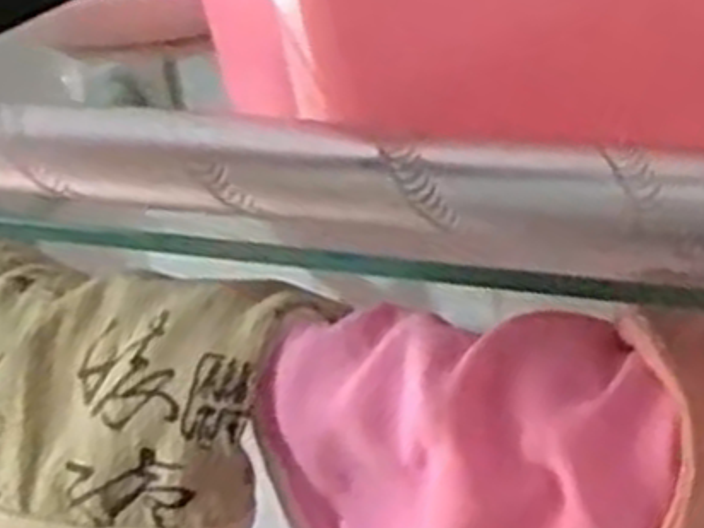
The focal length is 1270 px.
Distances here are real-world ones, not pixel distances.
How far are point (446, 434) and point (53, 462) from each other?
0.363ft

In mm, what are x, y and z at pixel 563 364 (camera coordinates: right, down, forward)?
(52, 25, 313)

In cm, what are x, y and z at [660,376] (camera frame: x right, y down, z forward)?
(7.3, 2.7, 29.5)

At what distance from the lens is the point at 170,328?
34.1cm

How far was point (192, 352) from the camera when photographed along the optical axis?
0.34 metres

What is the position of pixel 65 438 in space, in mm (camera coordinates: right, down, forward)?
(-77, 47, 349)

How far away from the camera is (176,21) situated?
342 mm

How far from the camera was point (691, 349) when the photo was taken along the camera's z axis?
296 mm

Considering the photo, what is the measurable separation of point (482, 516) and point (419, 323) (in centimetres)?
5.2

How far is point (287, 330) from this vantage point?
0.34 m

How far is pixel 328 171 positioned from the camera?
0.23m

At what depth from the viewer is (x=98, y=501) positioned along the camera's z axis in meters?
0.35

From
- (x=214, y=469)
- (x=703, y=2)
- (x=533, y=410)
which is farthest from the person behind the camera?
(x=214, y=469)

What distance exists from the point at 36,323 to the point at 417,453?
11.3 cm

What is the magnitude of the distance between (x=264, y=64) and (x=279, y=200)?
0.08m

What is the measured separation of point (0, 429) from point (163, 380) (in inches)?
2.20

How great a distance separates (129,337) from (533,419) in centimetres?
11.1

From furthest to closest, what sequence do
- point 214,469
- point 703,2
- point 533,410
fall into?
point 214,469
point 533,410
point 703,2

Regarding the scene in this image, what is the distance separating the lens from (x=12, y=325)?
356mm

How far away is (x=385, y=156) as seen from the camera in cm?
22.3

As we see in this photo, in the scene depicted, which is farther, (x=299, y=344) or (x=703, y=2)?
(x=299, y=344)

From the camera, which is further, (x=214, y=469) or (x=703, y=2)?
(x=214, y=469)

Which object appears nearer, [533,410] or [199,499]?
[533,410]
